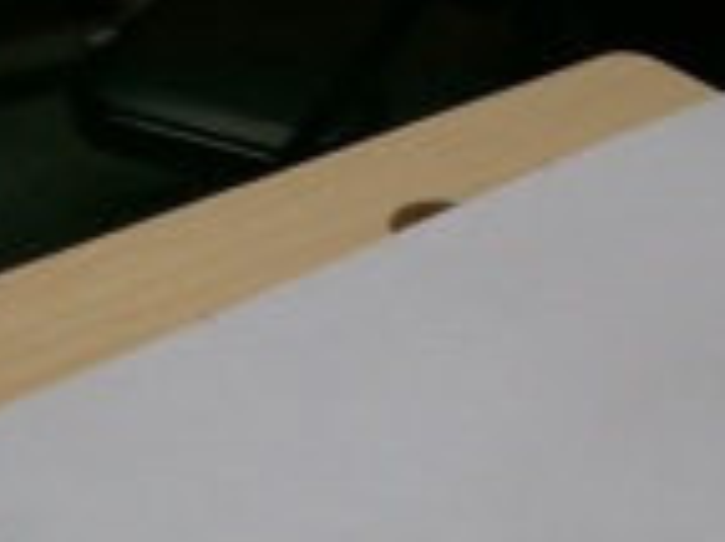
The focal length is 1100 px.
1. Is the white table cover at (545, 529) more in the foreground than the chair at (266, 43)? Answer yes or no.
yes
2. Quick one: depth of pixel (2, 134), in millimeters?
approximately 1806 millimeters
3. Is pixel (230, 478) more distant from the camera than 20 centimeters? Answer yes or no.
yes
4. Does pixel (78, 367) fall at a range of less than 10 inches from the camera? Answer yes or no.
no
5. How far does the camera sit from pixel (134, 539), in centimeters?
approximately 36.2 centimeters
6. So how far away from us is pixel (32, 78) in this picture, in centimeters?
approximately 195.1 centimeters
